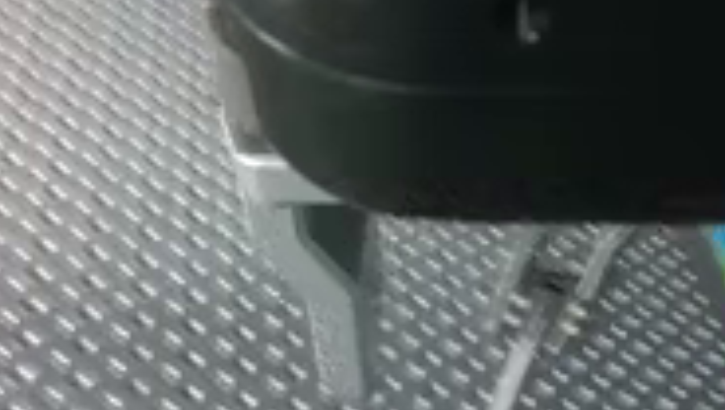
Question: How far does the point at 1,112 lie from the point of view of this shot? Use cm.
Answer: ~59.2 cm

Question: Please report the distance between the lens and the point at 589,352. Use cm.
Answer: ~54.4 cm

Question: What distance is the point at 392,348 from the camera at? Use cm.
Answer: ~50.9 cm

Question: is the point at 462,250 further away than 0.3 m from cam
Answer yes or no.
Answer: Yes

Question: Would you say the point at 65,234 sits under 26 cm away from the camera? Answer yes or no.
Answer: No

